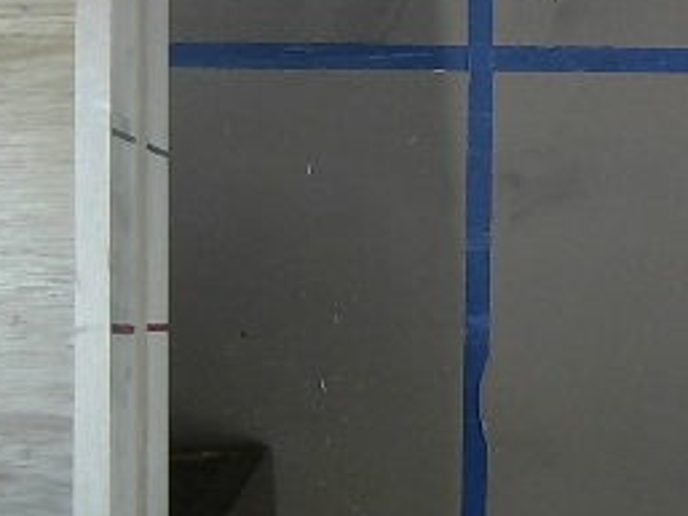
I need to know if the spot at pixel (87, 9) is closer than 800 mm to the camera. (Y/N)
Y.
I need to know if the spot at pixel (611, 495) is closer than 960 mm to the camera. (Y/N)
Y.
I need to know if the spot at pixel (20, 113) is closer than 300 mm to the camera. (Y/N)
N.
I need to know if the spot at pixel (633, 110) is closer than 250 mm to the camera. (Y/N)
N.
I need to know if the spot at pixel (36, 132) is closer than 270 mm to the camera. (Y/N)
N.
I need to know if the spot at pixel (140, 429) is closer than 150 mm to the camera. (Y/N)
N.
